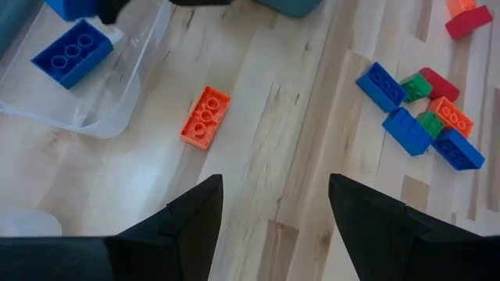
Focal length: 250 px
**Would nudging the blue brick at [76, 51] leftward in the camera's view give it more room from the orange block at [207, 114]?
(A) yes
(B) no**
(A)

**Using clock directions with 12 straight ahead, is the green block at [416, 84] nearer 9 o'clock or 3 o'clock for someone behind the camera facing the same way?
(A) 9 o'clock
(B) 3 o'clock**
(B)

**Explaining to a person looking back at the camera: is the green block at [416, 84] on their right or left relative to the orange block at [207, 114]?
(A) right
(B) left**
(B)

